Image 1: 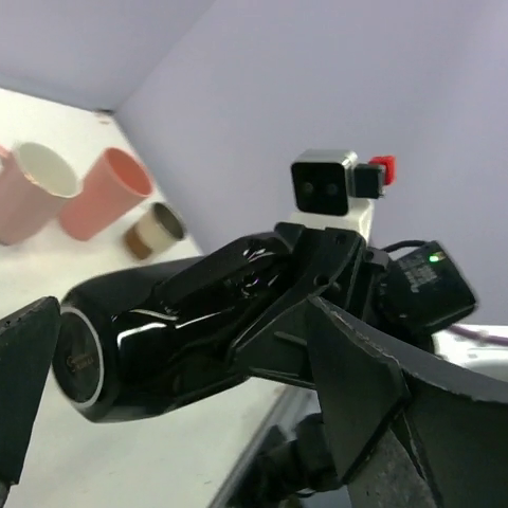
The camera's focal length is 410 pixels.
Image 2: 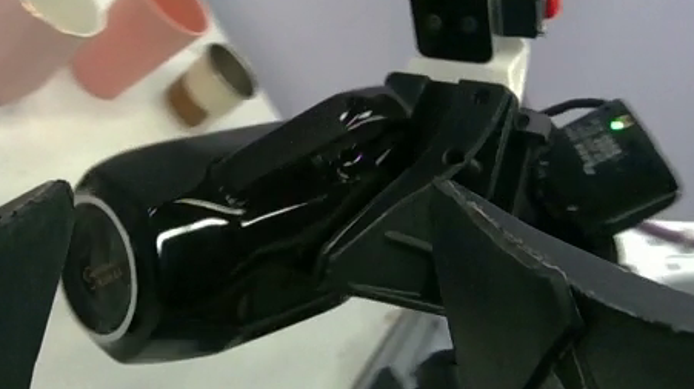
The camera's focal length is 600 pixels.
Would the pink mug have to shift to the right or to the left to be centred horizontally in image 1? Right.
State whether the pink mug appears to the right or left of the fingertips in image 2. Left.
